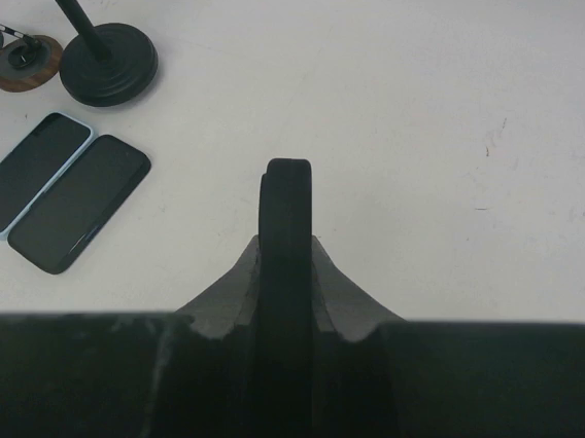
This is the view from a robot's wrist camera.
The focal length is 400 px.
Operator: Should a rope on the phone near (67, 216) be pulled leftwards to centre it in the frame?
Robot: no
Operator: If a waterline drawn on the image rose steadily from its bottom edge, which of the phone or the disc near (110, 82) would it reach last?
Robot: the disc
